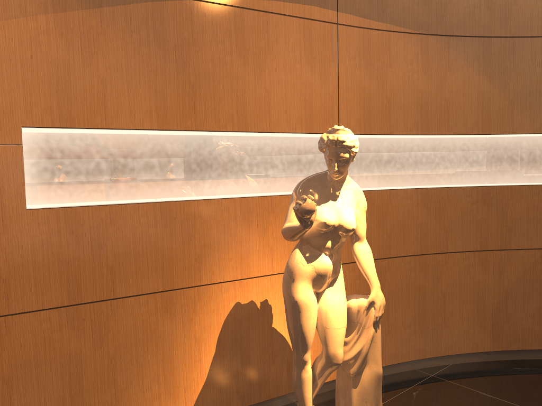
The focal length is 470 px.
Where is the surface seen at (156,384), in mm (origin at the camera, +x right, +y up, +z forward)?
(-659, -1046, 2699)

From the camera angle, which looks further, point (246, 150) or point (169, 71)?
point (246, 150)

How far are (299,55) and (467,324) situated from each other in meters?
2.49

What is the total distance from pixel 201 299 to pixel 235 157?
0.88 metres

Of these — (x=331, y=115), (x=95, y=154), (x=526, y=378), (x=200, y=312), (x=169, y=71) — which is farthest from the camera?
(x=526, y=378)

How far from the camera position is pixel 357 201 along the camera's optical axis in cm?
254

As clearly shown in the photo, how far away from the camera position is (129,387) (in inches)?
103

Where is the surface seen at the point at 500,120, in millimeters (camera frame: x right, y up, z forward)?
(1794, 648, 3671)

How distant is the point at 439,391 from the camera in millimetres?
3361

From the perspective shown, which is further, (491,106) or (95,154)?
(491,106)

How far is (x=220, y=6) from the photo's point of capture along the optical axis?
2.77 m

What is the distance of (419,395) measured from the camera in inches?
130

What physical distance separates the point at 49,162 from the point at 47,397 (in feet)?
3.97

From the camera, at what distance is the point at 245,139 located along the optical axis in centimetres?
290

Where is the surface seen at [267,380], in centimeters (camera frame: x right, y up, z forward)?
(-3, -116, 307)

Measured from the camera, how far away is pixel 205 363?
112 inches

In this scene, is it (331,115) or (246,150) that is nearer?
(246,150)

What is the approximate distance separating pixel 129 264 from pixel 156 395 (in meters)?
0.79

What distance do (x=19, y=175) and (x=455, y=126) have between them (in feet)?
9.83

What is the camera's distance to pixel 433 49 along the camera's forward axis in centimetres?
353

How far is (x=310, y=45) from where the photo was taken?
3101mm

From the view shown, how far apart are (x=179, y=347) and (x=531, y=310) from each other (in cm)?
285

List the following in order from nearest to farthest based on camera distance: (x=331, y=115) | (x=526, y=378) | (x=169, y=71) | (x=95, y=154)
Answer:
(x=95, y=154) < (x=169, y=71) < (x=331, y=115) < (x=526, y=378)
